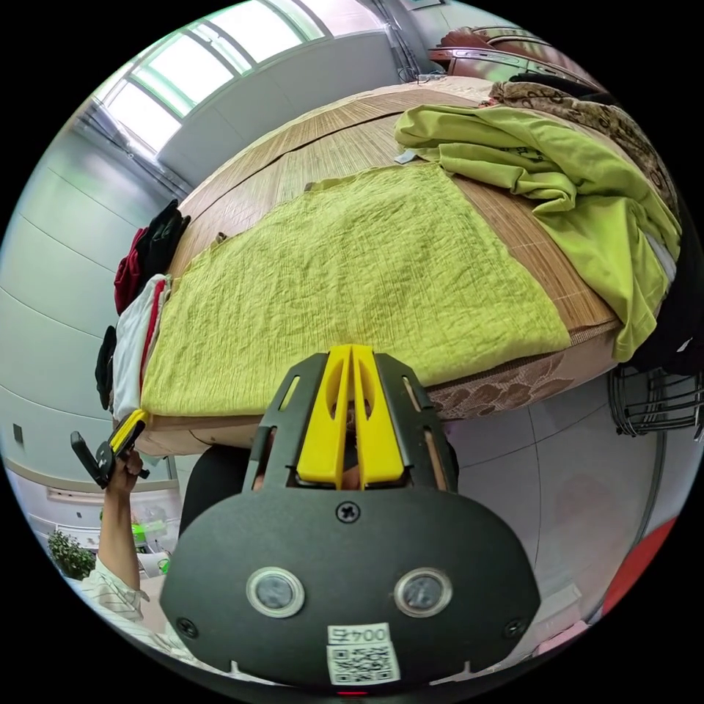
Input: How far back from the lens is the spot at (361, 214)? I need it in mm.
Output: Approximately 295 millimetres.
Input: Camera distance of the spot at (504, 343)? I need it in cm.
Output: Approximately 17.9 centimetres.
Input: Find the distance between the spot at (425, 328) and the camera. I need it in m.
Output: Approximately 0.218 metres.
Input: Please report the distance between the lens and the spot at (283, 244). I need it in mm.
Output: Approximately 349 millimetres.
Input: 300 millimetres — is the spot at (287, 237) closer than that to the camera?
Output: No.
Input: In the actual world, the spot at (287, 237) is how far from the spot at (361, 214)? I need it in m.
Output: Approximately 0.156 metres.
